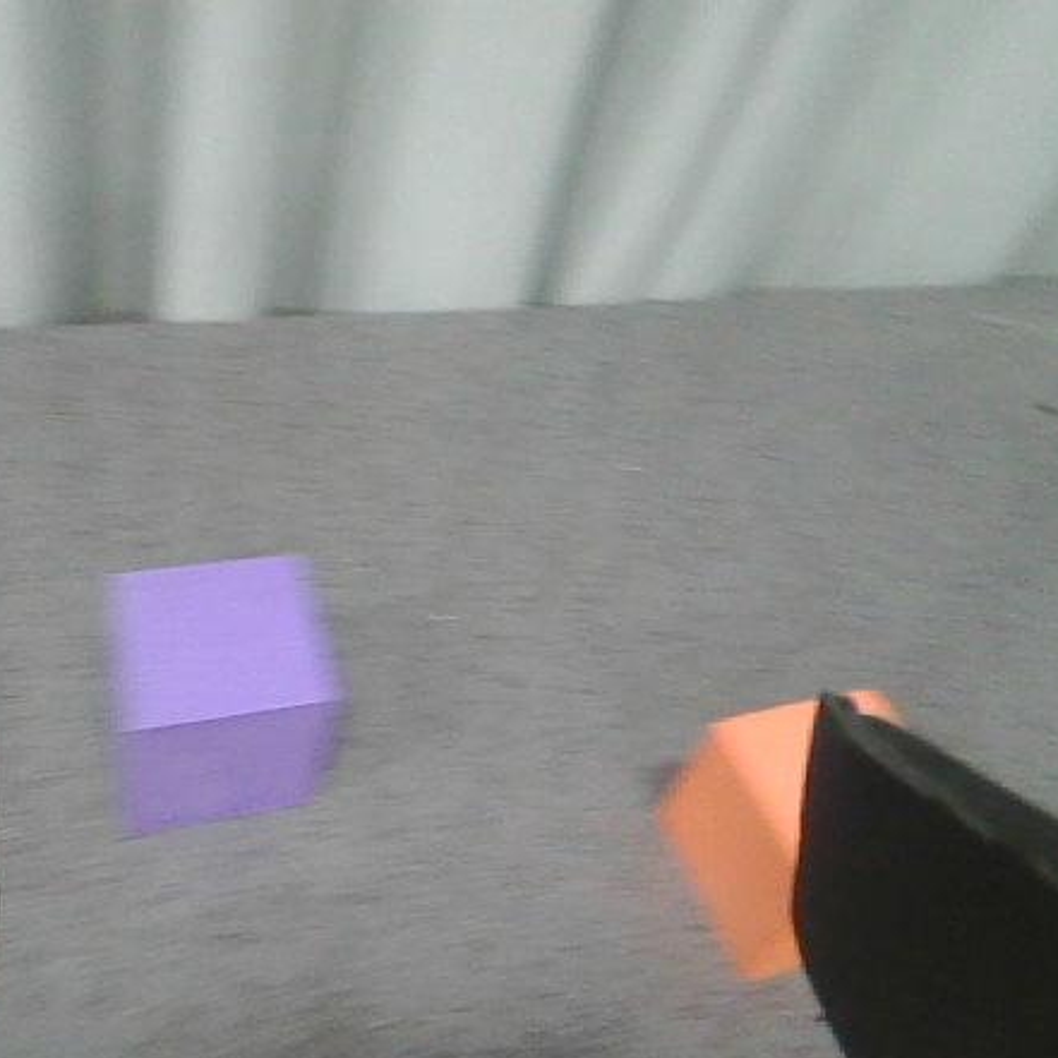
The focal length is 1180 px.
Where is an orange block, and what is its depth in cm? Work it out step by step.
Location: (754, 828)
Endpoints: (725, 947), (739, 715)
Size in the image = sqrt((739 - 725)^2 + (947 - 715)^2) = 232 px
Physical size ≈ 7.6 cm
Distance from the camera = focal length * physical size / size in the image = 1180 * 7.6 / 232 = 38.7 cm
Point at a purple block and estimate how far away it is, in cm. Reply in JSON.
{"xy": [219, 687], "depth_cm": 34.8}
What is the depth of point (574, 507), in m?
0.511
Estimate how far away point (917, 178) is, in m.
0.618
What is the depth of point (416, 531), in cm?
48.6
